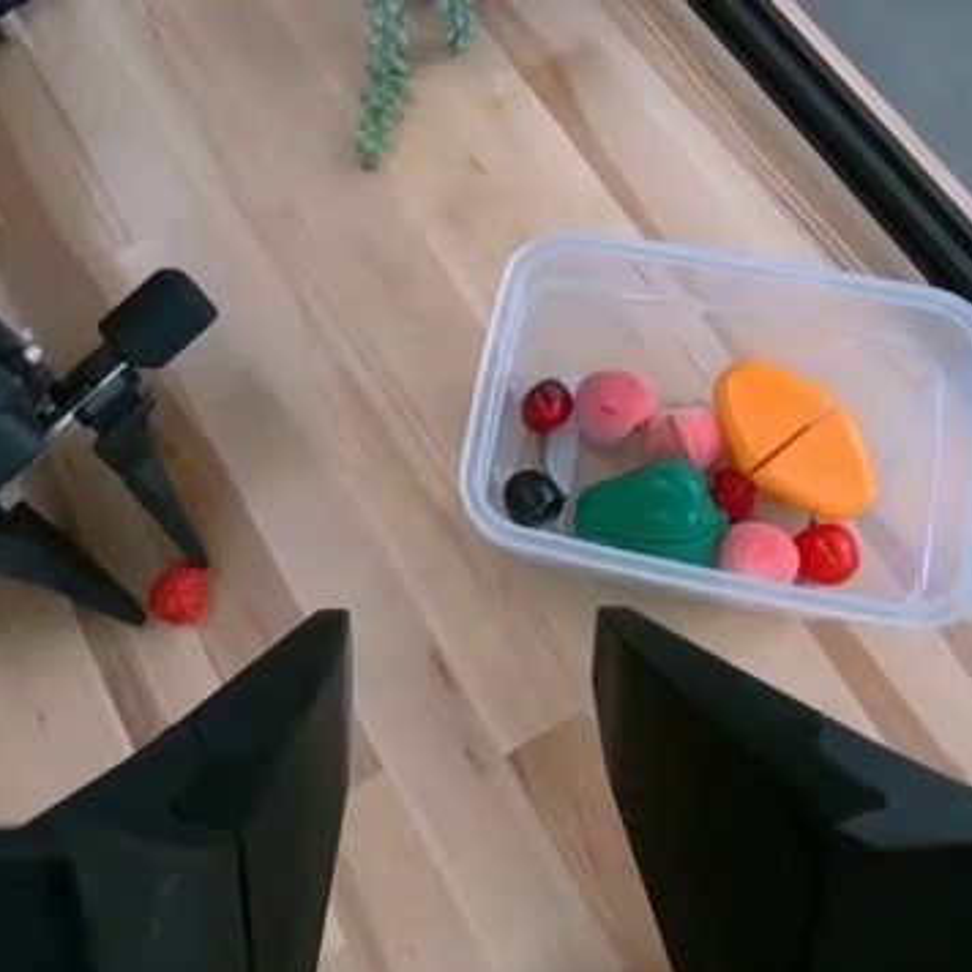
(1) Is the gap between the gripper fingertips and the red cherry at (828, 547) larger than 10 centimetres, measured in a straight line?
Solution: Yes
(2) Right or left: which way would the red berry at (178, 588) need to move to be horizontally centred in the frame?
Solution: Right
(3) gripper goes 50 centimetres forward, fingertips past the red berry at (178, 588)?
Solution: Yes
